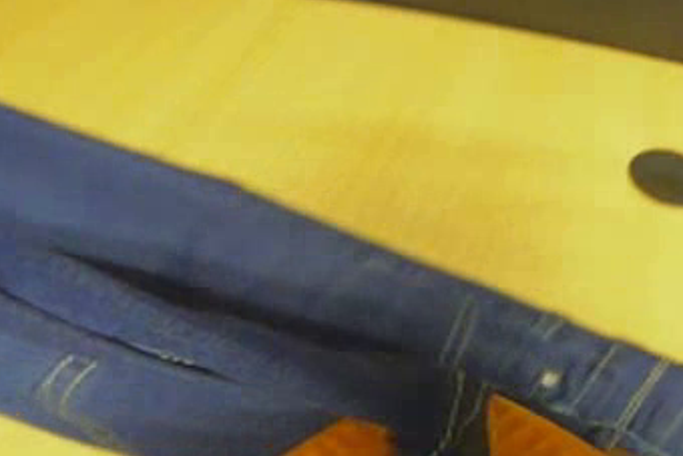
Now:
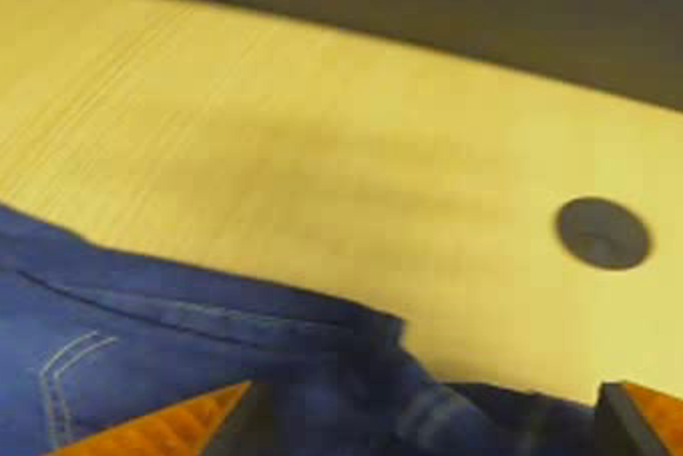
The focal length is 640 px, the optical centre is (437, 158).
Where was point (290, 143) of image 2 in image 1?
[404, 114]
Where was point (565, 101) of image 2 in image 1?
[637, 74]
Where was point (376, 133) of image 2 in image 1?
[476, 104]
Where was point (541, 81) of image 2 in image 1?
[615, 57]
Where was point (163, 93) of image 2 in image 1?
[295, 77]
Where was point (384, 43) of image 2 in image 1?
[479, 30]
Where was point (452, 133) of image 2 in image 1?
[540, 103]
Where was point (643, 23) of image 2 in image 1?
out of view
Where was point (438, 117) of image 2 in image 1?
[528, 90]
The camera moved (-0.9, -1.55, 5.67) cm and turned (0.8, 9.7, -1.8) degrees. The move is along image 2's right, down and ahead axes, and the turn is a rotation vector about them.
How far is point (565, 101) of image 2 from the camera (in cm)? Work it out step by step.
In image 1: (637, 74)
Lens distortion: too large to triangulate
Estimated depth ≈ 32.9 cm
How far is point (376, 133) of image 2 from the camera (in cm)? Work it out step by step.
In image 1: (476, 104)
Lens distortion: too large to triangulate
Estimated depth ≈ 28.9 cm
